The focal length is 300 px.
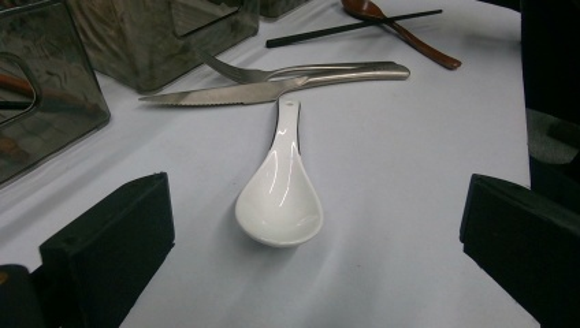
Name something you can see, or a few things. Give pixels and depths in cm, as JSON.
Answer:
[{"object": "white ceramic soup spoon", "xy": [282, 190], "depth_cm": 16.0}]

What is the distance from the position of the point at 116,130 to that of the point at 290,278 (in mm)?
145

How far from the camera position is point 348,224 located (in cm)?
16.4

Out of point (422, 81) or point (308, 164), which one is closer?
point (308, 164)

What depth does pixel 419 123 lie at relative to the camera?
9.20 inches

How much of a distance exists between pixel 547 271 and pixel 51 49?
21.2 centimetres

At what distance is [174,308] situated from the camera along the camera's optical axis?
12.6 centimetres

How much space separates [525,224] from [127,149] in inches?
7.62

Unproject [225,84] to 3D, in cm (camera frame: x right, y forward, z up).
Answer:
(-5.2, 23.8, 6.4)

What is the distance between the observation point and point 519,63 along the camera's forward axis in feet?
1.078

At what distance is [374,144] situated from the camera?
0.693 feet

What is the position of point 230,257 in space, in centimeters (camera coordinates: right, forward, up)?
(-2.9, 14.4, -4.5)

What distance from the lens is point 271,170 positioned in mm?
168

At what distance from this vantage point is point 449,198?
18.5cm

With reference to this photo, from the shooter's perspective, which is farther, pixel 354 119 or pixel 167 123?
pixel 354 119

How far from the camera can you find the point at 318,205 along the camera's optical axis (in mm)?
150

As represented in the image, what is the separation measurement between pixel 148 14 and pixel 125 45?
0.027 m

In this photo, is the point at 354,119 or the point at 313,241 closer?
the point at 313,241
